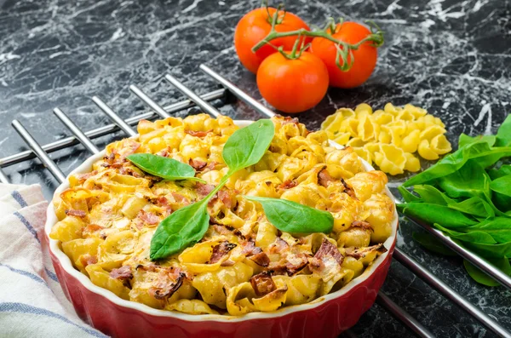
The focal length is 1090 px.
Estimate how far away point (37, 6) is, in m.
1.390
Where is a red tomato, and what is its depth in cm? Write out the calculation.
Pixel: (260, 31)
Endpoints: (236, 49), (299, 18)
Size in pixels = sqrt((299 - 236)**2 + (49 - 18)**2) = 70 px
Physical size ~ 7.5 cm
Distance = focal length * physical size / size in pixels = 1090 * 7.5 / 70 = 116.8 cm
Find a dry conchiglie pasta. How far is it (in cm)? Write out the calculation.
Pixel: (389, 135)
Endpoints: (321, 125), (450, 147)
Size in pixels = sqrt((450 - 321)**2 + (147 - 125)**2) = 131 px
Physical size ~ 12.6 cm
Distance = focal length * physical size / size in pixels = 1090 * 12.6 / 131 = 104.8 cm
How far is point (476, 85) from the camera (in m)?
1.168
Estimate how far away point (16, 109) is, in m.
1.131
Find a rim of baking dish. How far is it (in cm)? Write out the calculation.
Pixel: (205, 317)
Endpoints: (49, 248), (374, 271)
Size in pixels = sqrt((374 - 49)**2 + (271 - 248)**2) = 326 px
Physical size ~ 22.2 cm
Distance = focal length * physical size / size in pixels = 1090 * 22.2 / 326 = 74.2 cm
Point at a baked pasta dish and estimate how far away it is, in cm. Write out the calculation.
Pixel: (234, 219)
Endpoints: (53, 226), (393, 216)
Size in pixels = sqrt((393 - 53)**2 + (226 - 216)**2) = 340 px
Physical size ~ 24.1 cm
Distance = focal length * physical size / size in pixels = 1090 * 24.1 / 340 = 77.3 cm
